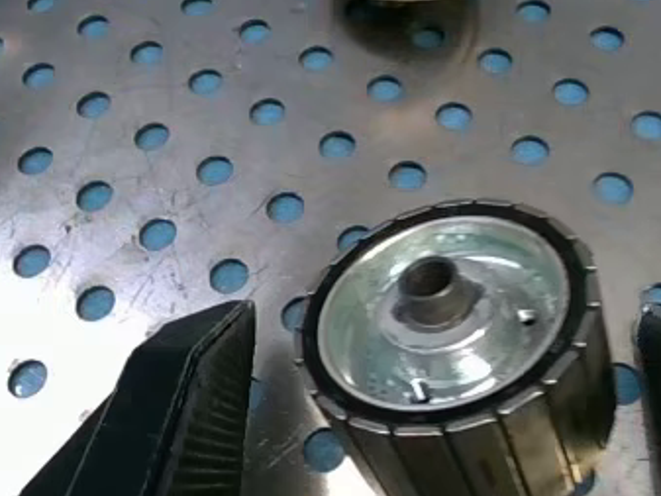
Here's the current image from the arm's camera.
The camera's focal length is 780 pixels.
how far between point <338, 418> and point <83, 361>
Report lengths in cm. 4.8 centimeters.
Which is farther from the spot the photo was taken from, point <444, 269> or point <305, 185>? Point <305, 185>.
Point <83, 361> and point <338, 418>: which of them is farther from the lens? Point <83, 361>.
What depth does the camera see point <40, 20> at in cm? 16.1 centimeters.
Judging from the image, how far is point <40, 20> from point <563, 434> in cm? 13.3 centimeters.
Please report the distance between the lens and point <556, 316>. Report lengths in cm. 8.9 centimeters.
